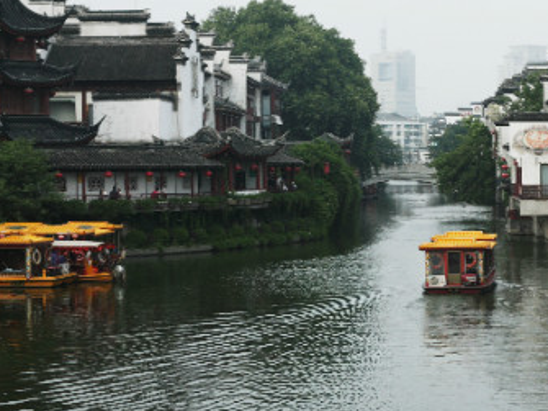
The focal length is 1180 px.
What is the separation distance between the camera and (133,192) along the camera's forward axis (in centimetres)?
6940

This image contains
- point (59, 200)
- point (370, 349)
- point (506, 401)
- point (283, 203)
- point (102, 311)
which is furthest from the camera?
point (283, 203)

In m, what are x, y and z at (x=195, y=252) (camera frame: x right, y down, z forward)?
(-4.45, 2.70, 67.63)

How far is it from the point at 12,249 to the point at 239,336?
16.4m

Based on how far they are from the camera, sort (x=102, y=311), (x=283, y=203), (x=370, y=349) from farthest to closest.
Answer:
(x=283, y=203) → (x=102, y=311) → (x=370, y=349)

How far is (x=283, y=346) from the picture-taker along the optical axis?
1418 inches

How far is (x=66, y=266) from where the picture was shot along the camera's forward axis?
51.8 metres

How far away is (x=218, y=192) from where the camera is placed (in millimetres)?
73611

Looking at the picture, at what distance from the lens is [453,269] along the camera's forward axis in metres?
46.6

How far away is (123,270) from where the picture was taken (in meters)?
53.9

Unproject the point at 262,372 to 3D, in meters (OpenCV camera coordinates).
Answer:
(-0.31, 4.50, 31.89)

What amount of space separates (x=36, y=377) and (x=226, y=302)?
15132mm

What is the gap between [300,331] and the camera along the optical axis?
127 ft

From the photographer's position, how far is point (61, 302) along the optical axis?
153 feet

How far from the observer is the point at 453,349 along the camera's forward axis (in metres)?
34.6

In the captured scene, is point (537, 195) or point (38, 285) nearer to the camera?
point (38, 285)

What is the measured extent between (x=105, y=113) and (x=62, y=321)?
39.7 m

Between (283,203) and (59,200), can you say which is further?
(283,203)

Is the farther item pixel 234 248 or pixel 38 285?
pixel 234 248

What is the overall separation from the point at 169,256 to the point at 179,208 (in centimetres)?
299

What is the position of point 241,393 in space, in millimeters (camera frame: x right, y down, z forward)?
(-807, 4639, 29196)

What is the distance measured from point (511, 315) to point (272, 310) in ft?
28.7

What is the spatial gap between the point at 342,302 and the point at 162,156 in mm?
27438
